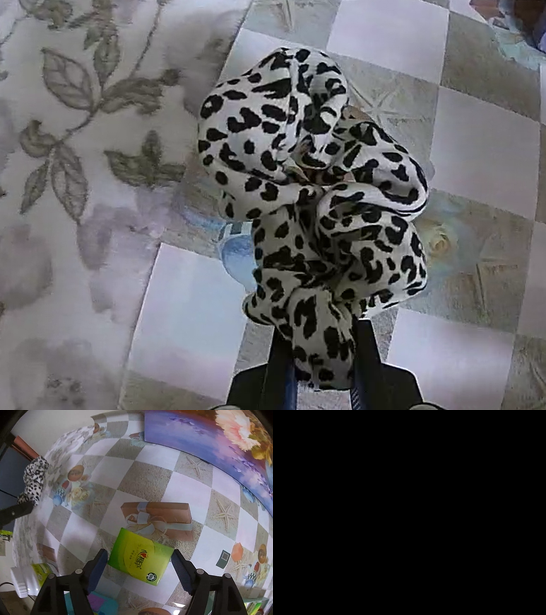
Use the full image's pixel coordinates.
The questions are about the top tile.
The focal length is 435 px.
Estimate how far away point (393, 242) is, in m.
0.113
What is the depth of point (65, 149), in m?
0.202
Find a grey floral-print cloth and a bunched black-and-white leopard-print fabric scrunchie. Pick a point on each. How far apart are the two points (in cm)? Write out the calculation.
Grey floral-print cloth: pixel (2, 131), depth ≈ 20.1 cm
Bunched black-and-white leopard-print fabric scrunchie: pixel (320, 188), depth ≈ 11.6 cm
Gap across the image ≈ 18.9 cm
Depth gap = 20.1 − 11.6 = 8.5 cm
Straight-line distance = √(gap across the image² + depth gap²) = √(18.9² + 8.5²) = 20.7 cm
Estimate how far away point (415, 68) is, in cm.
23.1
